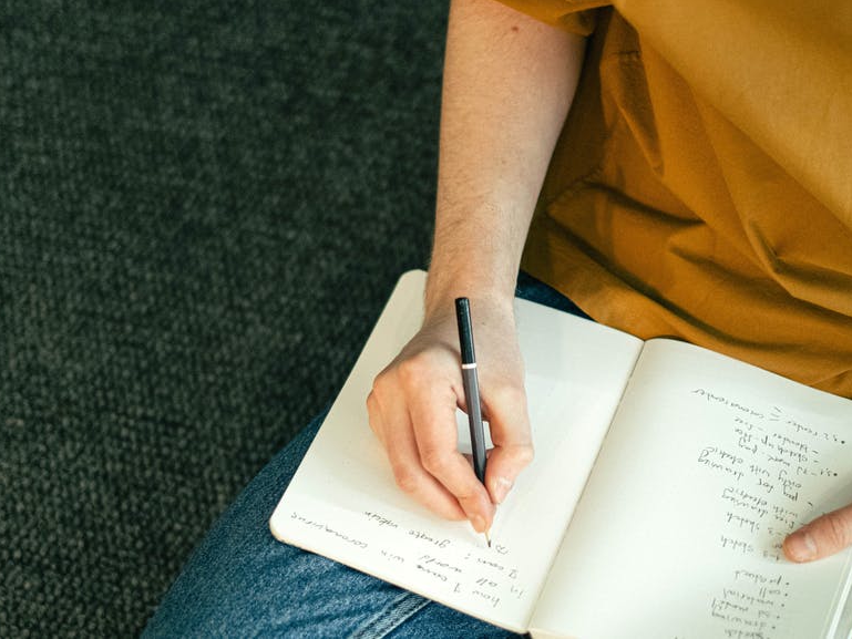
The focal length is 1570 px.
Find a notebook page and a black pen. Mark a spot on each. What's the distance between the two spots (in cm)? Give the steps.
Notebook page: pixel (428, 542), depth ≈ 87.2 cm
Black pen: pixel (470, 390), depth ≈ 85.9 cm
Gap in the image plane ≈ 8.8 cm
Depth gap = 87.2 − 85.9 = 1.3 cm
Distance = √(gap in the image plane² + depth gap²) = √(8.8² + 1.3²) = 8.9 cm
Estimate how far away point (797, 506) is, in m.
0.875
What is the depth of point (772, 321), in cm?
92.5
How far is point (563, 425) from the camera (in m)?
0.914
